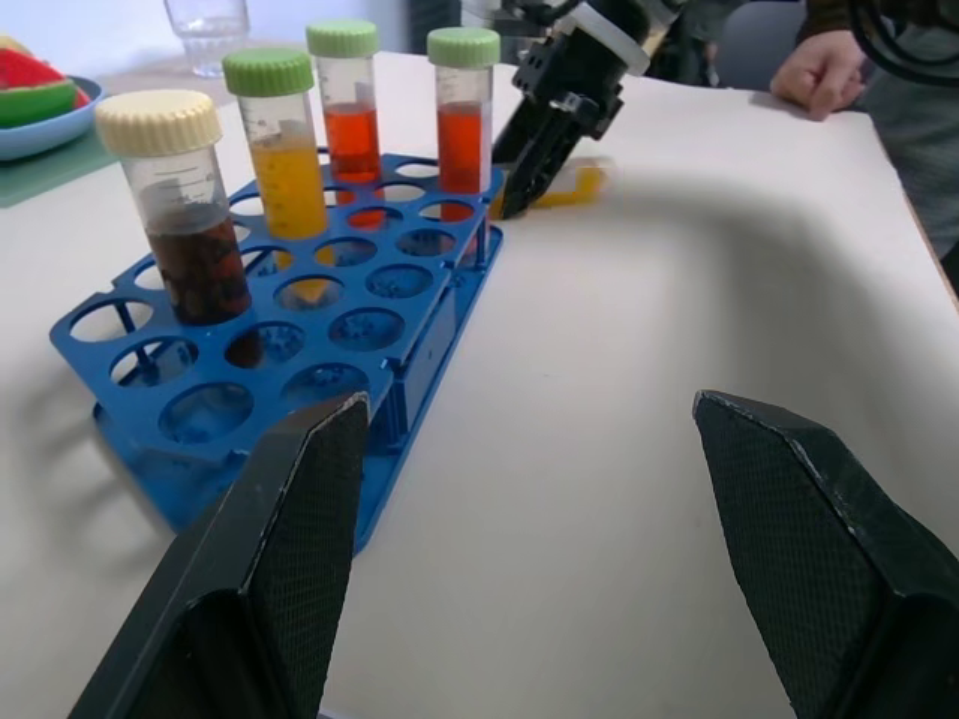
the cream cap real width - 36 mm
